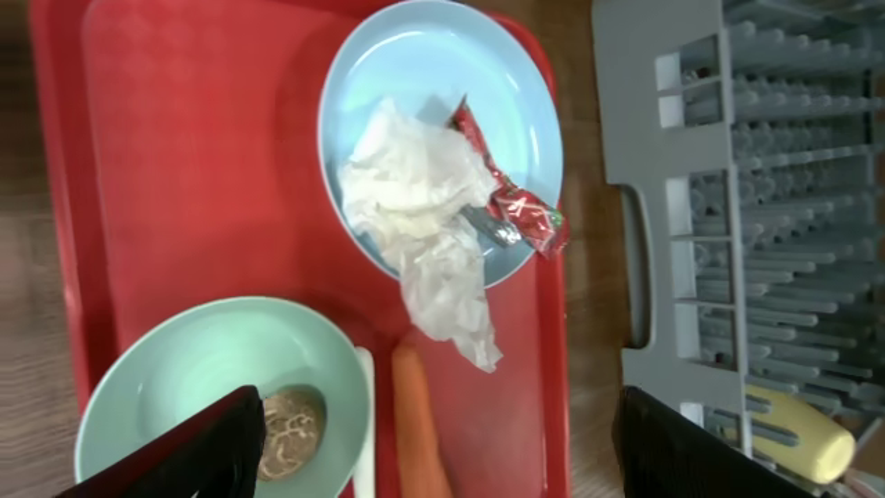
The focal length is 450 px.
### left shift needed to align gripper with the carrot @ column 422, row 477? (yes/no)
yes

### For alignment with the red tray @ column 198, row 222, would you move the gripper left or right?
The red tray @ column 198, row 222? left.

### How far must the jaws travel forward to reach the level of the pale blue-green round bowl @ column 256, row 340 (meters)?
That'd be 0.122 meters.

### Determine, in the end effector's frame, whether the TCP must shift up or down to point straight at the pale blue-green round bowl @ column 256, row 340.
It's down.

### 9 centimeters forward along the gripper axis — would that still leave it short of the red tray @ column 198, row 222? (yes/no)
yes

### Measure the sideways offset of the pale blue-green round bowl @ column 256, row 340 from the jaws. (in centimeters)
I'd say 9.9 centimeters to the left.

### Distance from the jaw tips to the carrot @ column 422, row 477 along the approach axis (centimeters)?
About 11.3 centimeters, forward only.

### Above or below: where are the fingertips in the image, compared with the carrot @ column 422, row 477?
In the image, the fingertips are above the carrot @ column 422, row 477.

